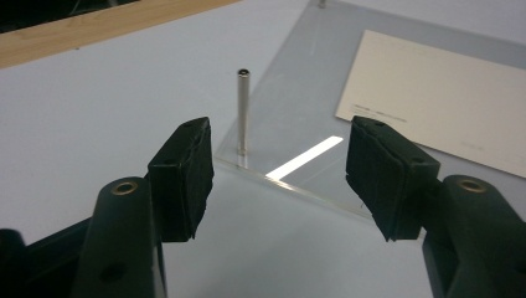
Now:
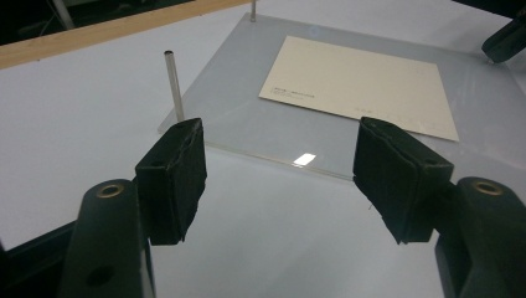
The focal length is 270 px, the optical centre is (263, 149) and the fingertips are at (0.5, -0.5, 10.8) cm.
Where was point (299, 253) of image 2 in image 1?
out of view
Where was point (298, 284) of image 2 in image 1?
out of view
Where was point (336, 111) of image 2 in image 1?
[435, 144]
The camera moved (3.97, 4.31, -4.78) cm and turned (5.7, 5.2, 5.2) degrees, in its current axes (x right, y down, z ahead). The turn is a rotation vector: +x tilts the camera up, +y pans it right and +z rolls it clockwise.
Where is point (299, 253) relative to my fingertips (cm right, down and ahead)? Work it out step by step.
Same point in image 1: out of view, so can't triangulate
Depth ≈ 16.8 cm
Right of the camera = (x - centre x) × depth / focal length = (299 - 263) × 16.8 / 270 = 2.2 cm
Down from the camera = (y - centre y) × depth / focal length = (253 - 149) × 16.8 / 270 = 6.5 cm
Offset = (right, down, depth) - fingertips = (2.2, 6.5, 16.8) - (0.5, -0.5, 10.8) = (1.7, 7.0, 6.0) cm
Would the fingertips close on that exact spot? no
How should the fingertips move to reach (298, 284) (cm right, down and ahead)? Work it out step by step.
Same point in image 1: out of view, so can't triangulate
Depth ≈ 15.5 cm
Right of the camera = (x - centre x) × depth / focal length = (298 - 263) × 15.5 / 270 = 2.0 cm
Down from the camera = (y - centre y) × depth / focal length = (284 - 149) × 15.5 / 270 = 7.8 cm
Offset = (right, down, depth) - fingertips = (2.0, 7.8, 15.5) - (0.5, -0.5, 10.8) = (1.5, 8.3, 4.7) cm
Would the fingertips close on that exact spot? no
